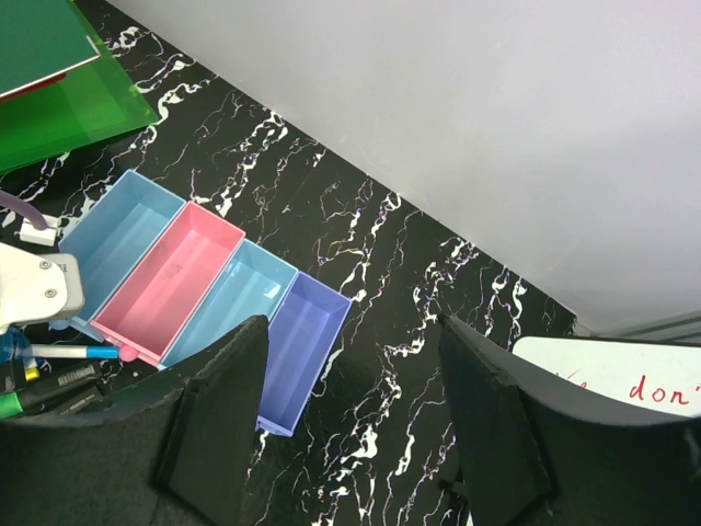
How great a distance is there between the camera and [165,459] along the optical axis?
0.07 m

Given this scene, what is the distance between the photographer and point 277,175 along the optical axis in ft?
2.04

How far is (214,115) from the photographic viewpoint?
61.8 centimetres

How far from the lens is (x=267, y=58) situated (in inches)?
22.57

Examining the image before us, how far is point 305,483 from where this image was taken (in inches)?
19.47

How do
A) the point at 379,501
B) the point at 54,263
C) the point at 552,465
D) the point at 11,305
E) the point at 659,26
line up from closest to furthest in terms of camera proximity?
1. the point at 552,465
2. the point at 11,305
3. the point at 54,263
4. the point at 659,26
5. the point at 379,501

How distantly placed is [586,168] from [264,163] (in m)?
0.42

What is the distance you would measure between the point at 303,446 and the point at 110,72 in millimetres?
556

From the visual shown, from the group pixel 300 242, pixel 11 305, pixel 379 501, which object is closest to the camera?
pixel 11 305

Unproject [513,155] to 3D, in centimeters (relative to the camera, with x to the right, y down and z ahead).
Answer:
(19.4, -13.8, 52.3)

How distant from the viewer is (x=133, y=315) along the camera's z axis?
48.5cm

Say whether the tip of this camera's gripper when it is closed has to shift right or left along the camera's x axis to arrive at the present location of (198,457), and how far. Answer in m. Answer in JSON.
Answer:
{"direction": "left", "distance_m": 0.029}

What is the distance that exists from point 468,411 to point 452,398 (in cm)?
1.8

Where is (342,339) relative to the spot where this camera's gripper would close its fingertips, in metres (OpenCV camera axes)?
(-0.015, 0.076, 0.422)

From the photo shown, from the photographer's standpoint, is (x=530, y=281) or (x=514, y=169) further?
(x=530, y=281)

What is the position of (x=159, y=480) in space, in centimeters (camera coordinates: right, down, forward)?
(-3.1, 3.4, 6.8)

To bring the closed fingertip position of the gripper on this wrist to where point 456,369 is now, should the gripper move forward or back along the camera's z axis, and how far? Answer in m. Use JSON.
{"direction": "back", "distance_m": 0.026}

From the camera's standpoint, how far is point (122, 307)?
0.46 metres

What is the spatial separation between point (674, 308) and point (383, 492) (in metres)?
0.49

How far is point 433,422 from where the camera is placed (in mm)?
575

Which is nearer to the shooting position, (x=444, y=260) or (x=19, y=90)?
(x=19, y=90)

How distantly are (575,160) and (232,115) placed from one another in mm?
467

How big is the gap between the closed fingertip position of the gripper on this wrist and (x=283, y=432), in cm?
32.8

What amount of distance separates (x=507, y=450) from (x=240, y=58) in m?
0.64

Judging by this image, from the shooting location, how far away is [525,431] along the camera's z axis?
0.243 feet

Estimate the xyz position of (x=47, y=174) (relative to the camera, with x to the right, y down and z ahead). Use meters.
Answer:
(-0.370, -0.112, 0.511)

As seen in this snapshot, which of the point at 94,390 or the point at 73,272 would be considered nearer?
the point at 73,272
